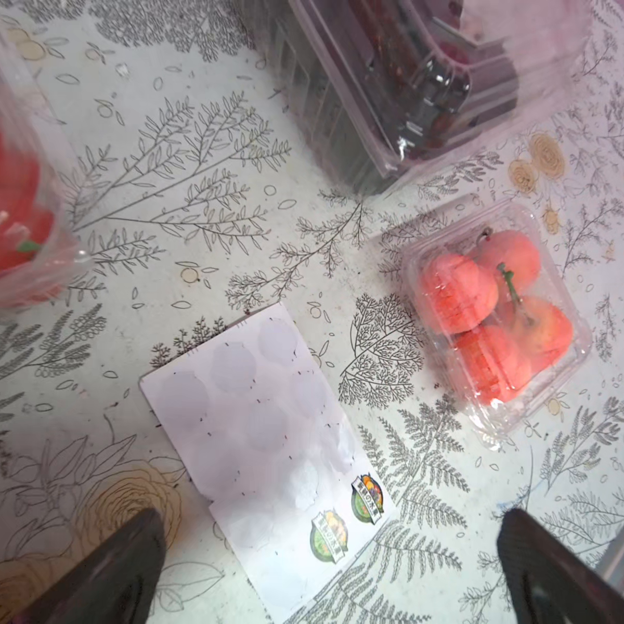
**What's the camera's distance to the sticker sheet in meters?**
I'd estimate 0.162 m.

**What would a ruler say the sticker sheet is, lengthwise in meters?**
It's about 0.118 m long.

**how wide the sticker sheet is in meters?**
Something like 0.070 m.

